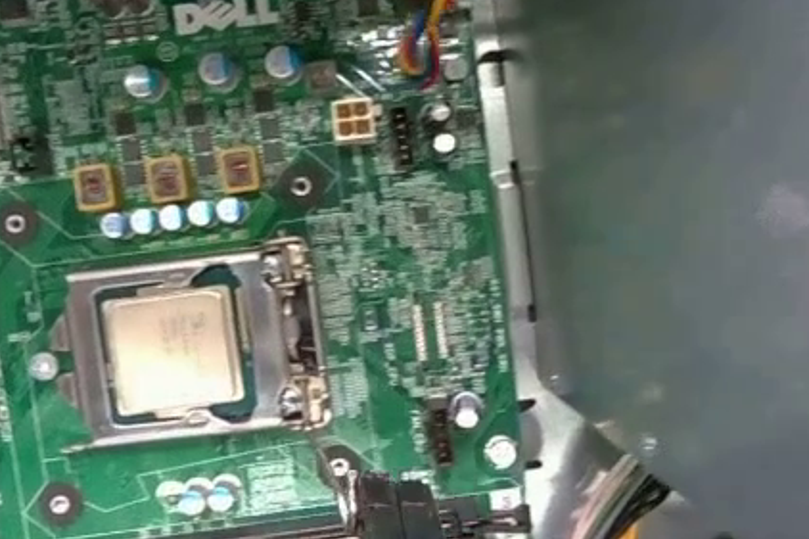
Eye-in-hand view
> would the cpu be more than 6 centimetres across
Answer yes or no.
No.
